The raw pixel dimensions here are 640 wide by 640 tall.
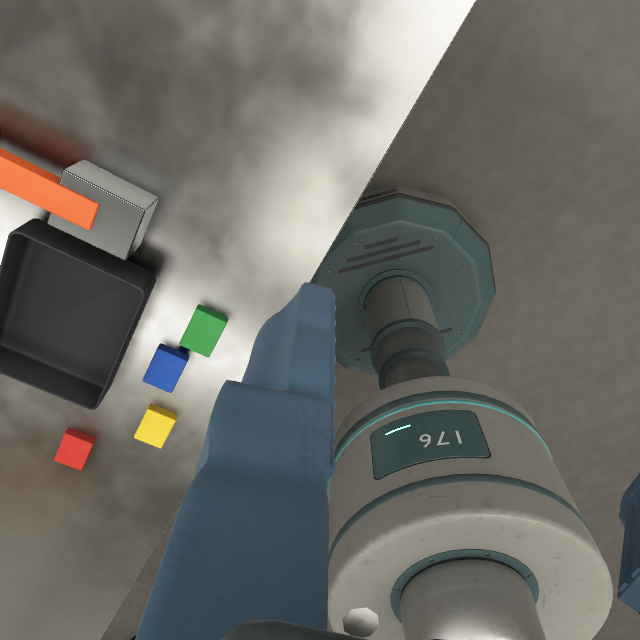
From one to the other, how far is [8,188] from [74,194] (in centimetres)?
6.1

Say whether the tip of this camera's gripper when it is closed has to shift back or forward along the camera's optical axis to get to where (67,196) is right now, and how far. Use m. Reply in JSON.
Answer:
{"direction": "forward", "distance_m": 0.340}

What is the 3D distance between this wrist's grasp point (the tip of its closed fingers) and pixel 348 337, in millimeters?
1276

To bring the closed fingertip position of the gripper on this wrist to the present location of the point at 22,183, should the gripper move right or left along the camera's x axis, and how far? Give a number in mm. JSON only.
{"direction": "left", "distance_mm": 275}

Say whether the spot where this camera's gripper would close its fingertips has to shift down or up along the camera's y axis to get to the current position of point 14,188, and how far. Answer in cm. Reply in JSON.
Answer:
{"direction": "up", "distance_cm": 12.7}

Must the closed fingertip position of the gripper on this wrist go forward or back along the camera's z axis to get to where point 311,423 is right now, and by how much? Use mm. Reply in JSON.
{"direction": "back", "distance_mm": 63}

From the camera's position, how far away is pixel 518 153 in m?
1.377

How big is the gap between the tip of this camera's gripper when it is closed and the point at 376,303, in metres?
1.118

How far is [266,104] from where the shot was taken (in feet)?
1.619

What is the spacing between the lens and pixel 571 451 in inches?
73.12

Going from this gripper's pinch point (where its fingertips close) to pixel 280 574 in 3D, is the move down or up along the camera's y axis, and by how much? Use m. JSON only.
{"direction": "down", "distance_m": 0.025}

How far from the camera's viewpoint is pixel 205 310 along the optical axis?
0.590 m

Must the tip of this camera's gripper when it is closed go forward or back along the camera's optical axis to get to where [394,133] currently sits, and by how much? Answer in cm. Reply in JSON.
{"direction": "forward", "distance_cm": 35.3}

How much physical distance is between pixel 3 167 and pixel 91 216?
0.084 metres

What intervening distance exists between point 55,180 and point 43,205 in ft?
0.088

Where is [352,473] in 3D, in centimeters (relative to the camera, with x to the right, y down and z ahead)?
(4.4, 20.6, 70.8)

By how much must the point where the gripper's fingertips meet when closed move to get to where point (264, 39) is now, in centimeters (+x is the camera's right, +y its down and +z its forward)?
(-5.0, -25.4, 31.7)

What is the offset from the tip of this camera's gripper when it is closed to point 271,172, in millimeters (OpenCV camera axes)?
(-49, -152, 373)

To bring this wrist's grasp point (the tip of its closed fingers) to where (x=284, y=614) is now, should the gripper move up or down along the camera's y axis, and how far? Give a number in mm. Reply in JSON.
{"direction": "down", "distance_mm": 27}

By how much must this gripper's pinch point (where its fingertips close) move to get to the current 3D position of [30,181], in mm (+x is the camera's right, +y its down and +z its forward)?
(-267, -133, 334)
